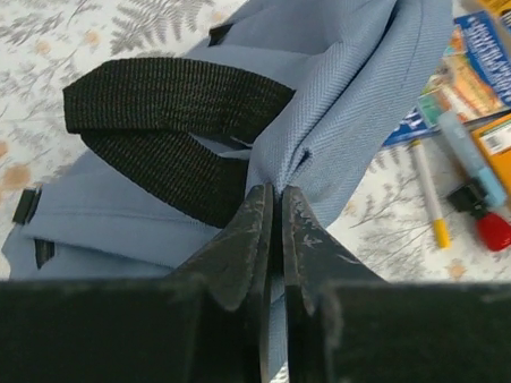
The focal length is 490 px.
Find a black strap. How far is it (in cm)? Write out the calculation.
Location: (145, 101)
Edge pixels: (135, 183), (193, 60)
Size in pixels = sqrt((193 - 135)^2 + (183 - 60)^2) = 136 px
Physical size ≈ 4.4 cm
Depth = focal length * physical size / size in pixels = 490 * 4.4 / 136 = 15.9 cm
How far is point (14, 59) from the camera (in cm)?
56.7
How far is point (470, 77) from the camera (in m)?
0.574
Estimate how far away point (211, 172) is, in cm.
15.8
